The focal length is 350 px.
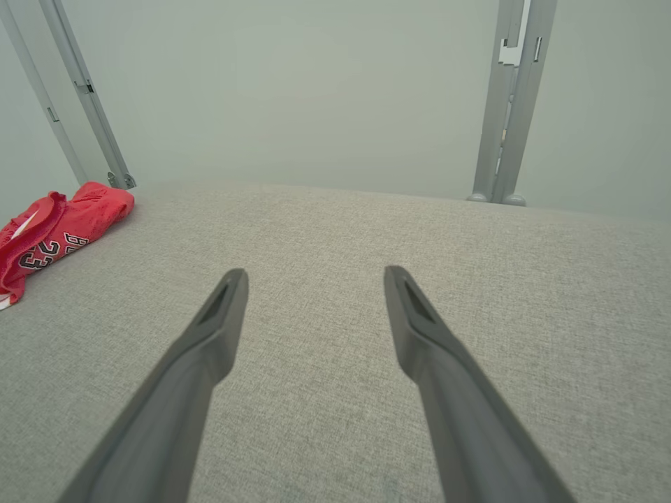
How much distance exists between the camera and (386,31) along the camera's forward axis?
0.60m

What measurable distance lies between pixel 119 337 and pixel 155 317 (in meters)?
0.03

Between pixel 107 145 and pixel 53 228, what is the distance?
2.502ft

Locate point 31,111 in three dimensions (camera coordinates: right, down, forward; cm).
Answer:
(-73.8, -34.3, 75.3)

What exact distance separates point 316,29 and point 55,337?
643 mm

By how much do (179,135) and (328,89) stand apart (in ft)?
1.44

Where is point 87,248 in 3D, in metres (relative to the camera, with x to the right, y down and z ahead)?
(-0.287, -0.004, 0.371)

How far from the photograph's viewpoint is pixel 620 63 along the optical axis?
0.52 metres

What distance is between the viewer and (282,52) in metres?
0.68

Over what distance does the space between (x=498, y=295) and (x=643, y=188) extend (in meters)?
0.53

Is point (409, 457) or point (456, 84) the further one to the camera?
point (456, 84)

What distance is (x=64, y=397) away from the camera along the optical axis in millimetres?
215

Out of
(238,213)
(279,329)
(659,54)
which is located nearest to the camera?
(279,329)

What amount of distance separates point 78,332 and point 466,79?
2.147ft

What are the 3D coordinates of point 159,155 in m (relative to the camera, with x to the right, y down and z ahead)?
(-0.499, -0.273, 0.931)

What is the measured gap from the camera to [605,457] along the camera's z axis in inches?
6.58

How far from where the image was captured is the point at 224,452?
18.1cm

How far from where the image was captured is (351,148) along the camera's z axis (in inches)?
28.88

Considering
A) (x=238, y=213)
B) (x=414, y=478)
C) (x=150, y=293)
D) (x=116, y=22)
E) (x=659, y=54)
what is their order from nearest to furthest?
(x=414, y=478) → (x=150, y=293) → (x=238, y=213) → (x=659, y=54) → (x=116, y=22)

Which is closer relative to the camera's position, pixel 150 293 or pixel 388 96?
pixel 150 293

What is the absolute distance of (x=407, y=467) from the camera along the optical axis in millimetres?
169

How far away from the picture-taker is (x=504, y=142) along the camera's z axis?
0.64 metres

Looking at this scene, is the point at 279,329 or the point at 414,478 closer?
the point at 414,478
